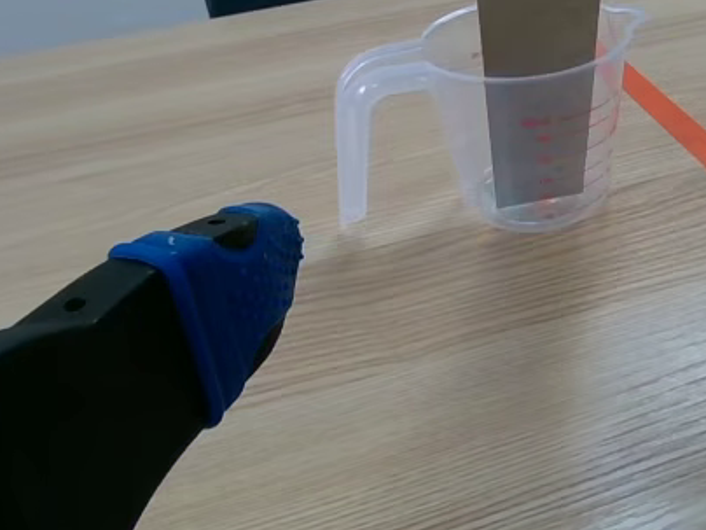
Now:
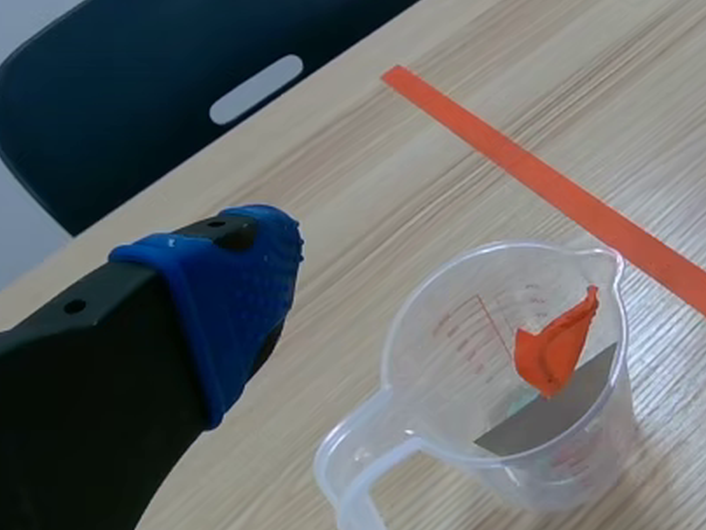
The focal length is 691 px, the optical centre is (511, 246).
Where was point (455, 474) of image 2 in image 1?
[440, 200]
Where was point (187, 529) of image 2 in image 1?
[212, 178]
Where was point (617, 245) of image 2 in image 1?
[654, 112]
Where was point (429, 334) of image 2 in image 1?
[469, 54]
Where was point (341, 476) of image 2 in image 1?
[355, 96]
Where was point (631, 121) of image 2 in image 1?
out of view
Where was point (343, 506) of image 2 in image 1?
[347, 103]
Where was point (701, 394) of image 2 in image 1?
[674, 207]
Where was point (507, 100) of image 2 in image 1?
hidden
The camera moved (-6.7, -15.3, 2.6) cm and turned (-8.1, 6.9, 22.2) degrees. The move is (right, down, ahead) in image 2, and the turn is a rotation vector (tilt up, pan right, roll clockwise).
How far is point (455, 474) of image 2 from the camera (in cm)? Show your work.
Same point in image 1: (440, 200)
Lens distortion: small
Without the rotation = (440, 200) rotated by (8.1, -6.9, -22.2) degrees = (323, 149)
Shift in y = 149 - 474 = -325 px
Pixels from centre = 149 - 246 = -97 px
Depth = (focal length * move down - pixels from centre * move ahead) / shift = (691 * (-15.3) - (-97) * 2.6) / (-325) = (-10572.3 - (-252.2)) / (-325) = -10320.1 / (-325) = 31.8 cm
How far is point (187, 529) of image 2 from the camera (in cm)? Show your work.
Same point in image 1: (212, 178)
Lens distortion: small
Without the rotation = (212, 178) rotated by (8.1, -6.9, -22.2) degrees = (81, 218)
Shift in y = 218 - 529 = -311 px
Pixels from centre = 218 - 246 = -28 px
Depth = (focal length * move down - pixels from centre * move ahead) / shift = (691 * (-15.3) - (-28) * 2.6) / (-311) = (-10572.3 - (-72.8)) / (-311) = -10499.5 / (-311) = 33.8 cm
